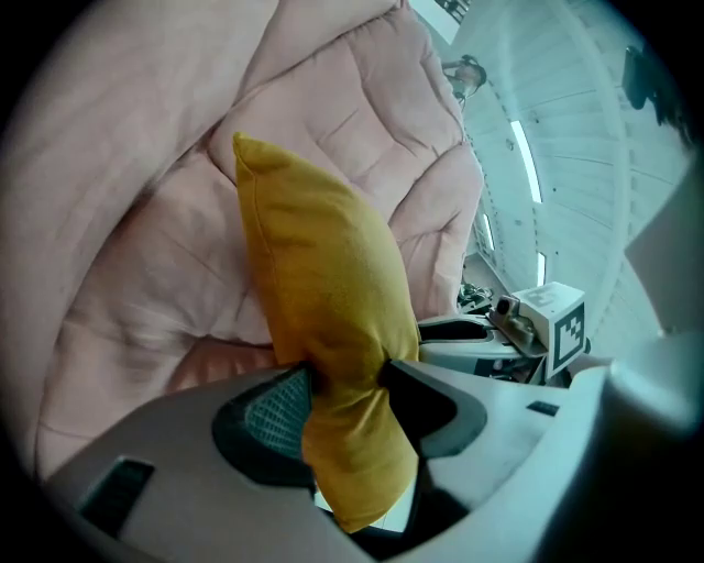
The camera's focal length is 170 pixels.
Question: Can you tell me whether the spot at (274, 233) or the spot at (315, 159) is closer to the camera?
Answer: The spot at (274, 233)

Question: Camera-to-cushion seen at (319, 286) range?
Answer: 93 millimeters

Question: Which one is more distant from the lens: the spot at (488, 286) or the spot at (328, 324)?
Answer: The spot at (488, 286)

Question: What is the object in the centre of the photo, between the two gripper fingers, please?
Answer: A yellow pillow

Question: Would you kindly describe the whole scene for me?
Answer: A gripper with two dark-tipped fingers is pinching a mustard-yellow pillow in front of a padded pink seat. To the right there is a pale box with a black-and-white marker, and behind it a pale ceiling or wall with bright strip lights. The view is round and distorted, with dark corners.

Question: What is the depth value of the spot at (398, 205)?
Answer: 368 millimeters

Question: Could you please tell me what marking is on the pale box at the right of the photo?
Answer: It has a square, blocky black-and-white marker on its side.

